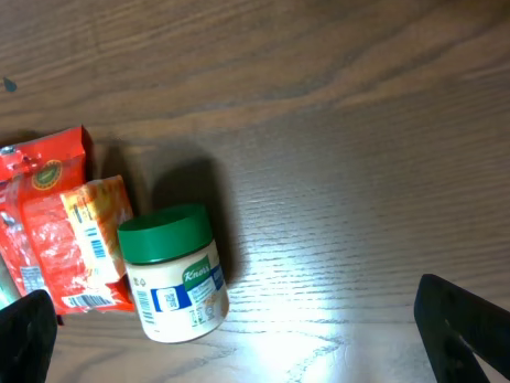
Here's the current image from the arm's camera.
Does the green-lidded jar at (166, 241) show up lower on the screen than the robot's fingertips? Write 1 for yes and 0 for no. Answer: 0
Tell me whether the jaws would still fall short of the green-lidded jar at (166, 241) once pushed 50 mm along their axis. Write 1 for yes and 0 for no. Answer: 1
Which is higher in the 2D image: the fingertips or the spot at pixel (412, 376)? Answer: the fingertips
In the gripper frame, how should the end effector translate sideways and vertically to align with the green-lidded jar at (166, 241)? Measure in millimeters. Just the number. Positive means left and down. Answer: 39, 59
